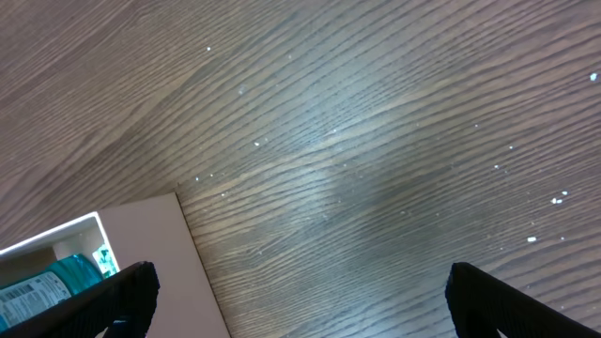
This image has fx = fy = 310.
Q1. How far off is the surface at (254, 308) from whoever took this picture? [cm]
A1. 31.9cm

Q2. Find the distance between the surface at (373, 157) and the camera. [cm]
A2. 28.5cm

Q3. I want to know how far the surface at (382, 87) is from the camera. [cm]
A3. 27.9cm

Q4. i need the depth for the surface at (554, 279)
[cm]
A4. 26.0cm

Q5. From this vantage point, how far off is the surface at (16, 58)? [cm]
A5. 36.3cm

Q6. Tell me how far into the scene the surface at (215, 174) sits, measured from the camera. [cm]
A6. 31.9cm

